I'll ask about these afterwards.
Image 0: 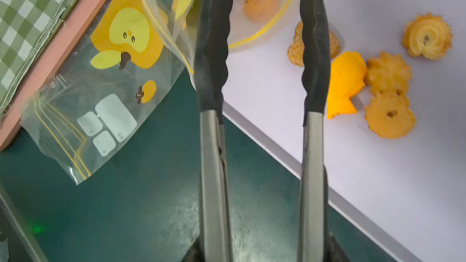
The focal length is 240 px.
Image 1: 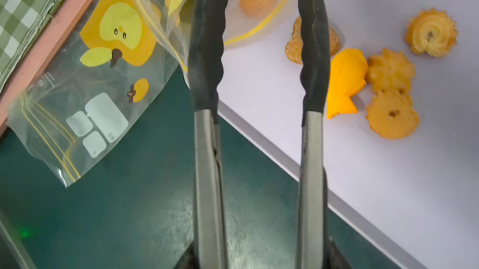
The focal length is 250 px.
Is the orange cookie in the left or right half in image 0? right
